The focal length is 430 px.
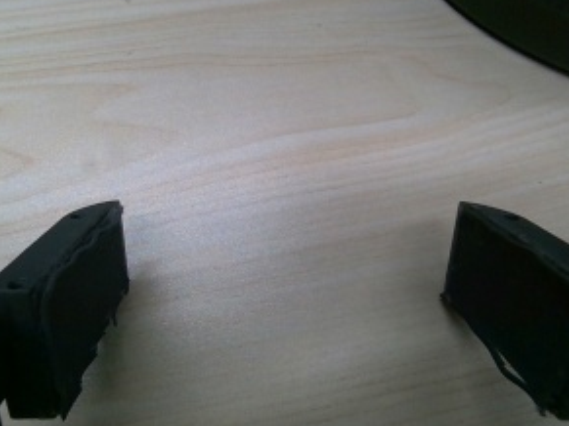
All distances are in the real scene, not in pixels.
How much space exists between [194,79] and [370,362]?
0.10m

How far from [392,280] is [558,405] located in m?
0.04

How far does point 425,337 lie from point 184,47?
0.12m

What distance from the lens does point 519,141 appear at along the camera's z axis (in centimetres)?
13.1

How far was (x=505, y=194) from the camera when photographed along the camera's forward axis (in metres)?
0.12

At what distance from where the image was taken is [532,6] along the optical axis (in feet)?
0.45

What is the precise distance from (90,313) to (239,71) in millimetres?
95

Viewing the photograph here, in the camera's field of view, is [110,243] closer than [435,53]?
Yes

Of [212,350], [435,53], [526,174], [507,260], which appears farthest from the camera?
[435,53]

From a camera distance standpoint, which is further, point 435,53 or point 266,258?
point 435,53

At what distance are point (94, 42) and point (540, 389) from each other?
0.506 ft

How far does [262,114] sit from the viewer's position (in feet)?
0.43

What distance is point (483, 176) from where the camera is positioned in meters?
0.12

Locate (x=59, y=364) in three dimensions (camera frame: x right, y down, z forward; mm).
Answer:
(-33, 22, 60)

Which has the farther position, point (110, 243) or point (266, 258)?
point (266, 258)

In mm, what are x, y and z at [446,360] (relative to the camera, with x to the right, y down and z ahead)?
(37, 34, 100)

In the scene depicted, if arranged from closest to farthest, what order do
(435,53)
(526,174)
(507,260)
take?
(507,260), (526,174), (435,53)

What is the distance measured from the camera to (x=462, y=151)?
0.420ft

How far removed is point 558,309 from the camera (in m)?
0.07

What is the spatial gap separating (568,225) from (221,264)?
0.304 ft

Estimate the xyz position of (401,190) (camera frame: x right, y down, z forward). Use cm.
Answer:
(3.2, -0.6, 12.1)

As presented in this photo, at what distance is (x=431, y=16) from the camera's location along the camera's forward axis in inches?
6.16

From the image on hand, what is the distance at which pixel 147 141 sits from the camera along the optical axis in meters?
0.12
